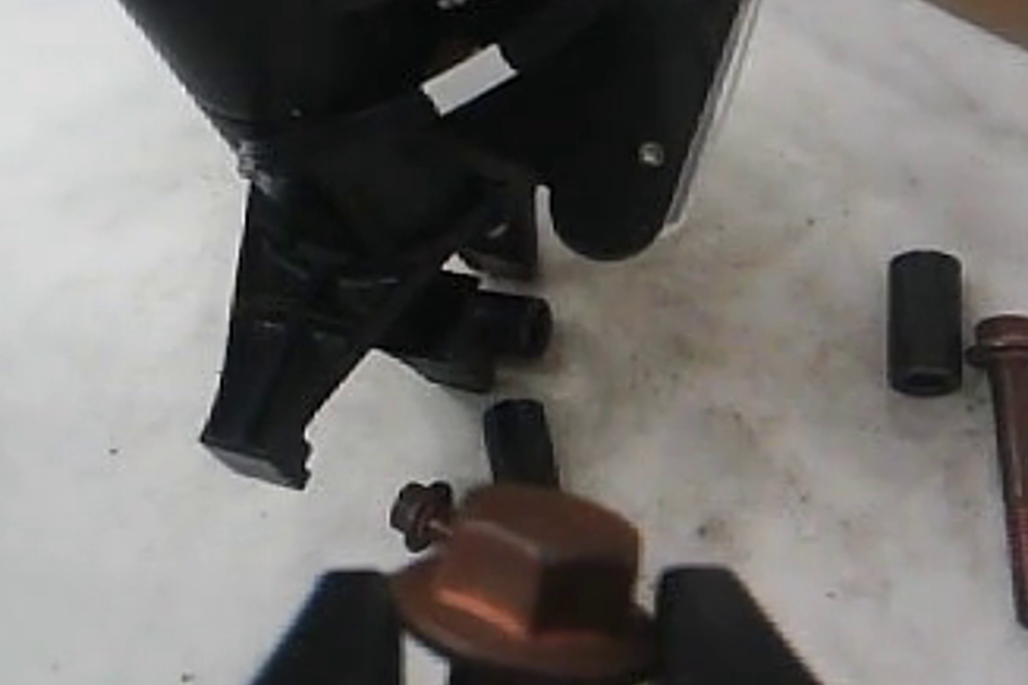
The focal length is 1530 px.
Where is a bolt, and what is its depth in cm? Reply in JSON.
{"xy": [1007, 350], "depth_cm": 38.0}
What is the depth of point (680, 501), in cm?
40.5
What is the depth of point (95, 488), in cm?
47.2
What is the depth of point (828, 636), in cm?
37.6
